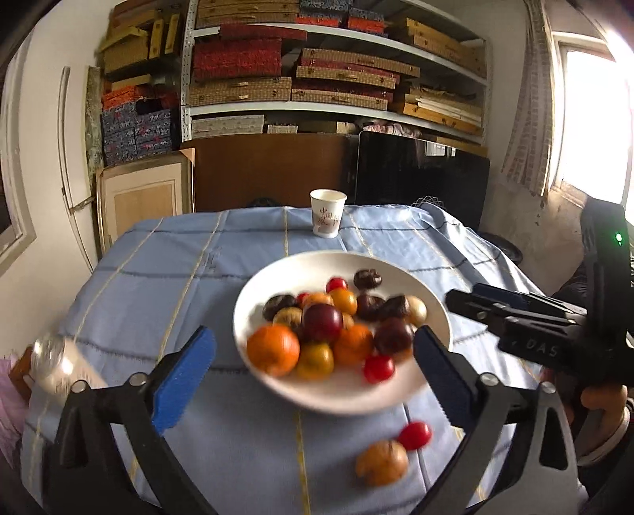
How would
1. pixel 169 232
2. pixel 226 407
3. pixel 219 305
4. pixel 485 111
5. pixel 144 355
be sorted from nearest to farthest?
pixel 226 407 → pixel 144 355 → pixel 219 305 → pixel 169 232 → pixel 485 111

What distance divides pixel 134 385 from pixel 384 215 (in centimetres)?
61.8

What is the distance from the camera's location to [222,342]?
260 millimetres

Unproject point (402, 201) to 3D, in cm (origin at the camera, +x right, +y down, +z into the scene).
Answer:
(50.4, -34.0, 128.7)

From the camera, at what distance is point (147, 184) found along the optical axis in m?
1.02

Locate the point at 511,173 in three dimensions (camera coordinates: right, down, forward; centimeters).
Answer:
(126.3, -55.8, 109.6)

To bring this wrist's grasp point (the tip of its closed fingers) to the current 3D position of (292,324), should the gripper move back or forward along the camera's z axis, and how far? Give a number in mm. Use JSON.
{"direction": "forward", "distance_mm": 108}

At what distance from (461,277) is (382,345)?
291 millimetres

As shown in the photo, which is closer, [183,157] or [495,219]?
[183,157]

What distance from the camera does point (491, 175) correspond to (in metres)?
1.28

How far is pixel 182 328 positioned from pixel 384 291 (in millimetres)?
284

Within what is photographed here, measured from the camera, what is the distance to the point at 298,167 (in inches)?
47.62

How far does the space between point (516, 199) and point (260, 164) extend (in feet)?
5.21

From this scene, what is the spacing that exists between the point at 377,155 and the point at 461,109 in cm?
74.1

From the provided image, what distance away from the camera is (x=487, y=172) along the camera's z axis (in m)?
1.25

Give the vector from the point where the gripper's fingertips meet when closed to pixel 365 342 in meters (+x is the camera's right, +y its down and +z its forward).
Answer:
(0.050, 0.043, 0.089)

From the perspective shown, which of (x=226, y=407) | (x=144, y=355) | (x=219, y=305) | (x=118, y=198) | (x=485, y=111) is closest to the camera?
(x=226, y=407)

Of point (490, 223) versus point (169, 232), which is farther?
point (490, 223)

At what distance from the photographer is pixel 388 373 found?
0.21m

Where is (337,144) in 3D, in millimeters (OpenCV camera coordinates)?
(128, -619, 1181)

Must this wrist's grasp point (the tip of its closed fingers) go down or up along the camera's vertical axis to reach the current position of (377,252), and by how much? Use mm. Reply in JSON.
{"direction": "up", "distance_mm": 51}

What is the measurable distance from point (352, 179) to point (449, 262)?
0.95 meters

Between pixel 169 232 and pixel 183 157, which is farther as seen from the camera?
pixel 183 157

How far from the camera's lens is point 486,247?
1.608 feet

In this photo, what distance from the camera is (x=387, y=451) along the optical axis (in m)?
0.14

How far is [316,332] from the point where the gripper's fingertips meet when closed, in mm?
89

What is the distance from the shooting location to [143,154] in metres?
1.06
